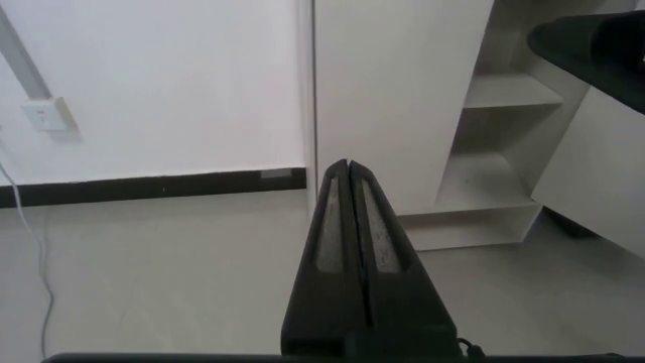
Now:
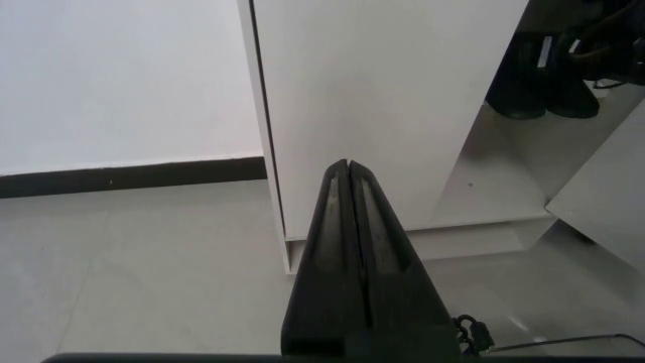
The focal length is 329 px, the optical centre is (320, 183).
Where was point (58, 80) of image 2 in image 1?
[142, 101]
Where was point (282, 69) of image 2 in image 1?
[334, 71]
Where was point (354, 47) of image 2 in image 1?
[380, 58]
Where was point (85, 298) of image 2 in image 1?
[144, 281]
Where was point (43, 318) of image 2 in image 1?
[109, 296]
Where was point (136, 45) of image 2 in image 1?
[206, 75]
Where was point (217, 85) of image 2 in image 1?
[262, 106]
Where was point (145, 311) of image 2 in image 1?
[196, 290]
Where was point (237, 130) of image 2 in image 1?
[274, 144]
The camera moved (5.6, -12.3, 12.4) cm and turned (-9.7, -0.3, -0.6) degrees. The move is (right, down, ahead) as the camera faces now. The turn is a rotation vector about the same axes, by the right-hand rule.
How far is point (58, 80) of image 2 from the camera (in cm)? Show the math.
Match in image 1: (142, 101)
Lens distortion: small
Corrected for the turn = (142, 101) rotated by (9.7, 0.3, 0.6) degrees = (135, 37)
Shift in x = 135 - 58 = 77 px
Pixels from centre = 135 - 320 = -185 px
Depth = (focal length · move right - pixels from centre · move ahead) / shift = (329 · 5.6 - (-185) · 12.4) / 77 = (1842.4 - (-2294)) / 77 = 4136.4 / 77 = 53.7 cm
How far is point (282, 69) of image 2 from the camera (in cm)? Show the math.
Match in image 1: (334, 71)
Lens distortion: small
Corrected for the turn = (334, 71) rotated by (9.7, 0.3, 0.6) degrees = (338, 5)
Shift in y = 5 - 69 = -64 px
Pixels from centre = 5 - 183 = -178 px
Depth = (focal length · move down - pixels from centre · move ahead) / shift = (329 · (-12.3) - (-178) · 12.4) / (-64) = (-4046.7 - (-2207.2)) / (-64) = -1839.5 / (-64) = 28.7 cm
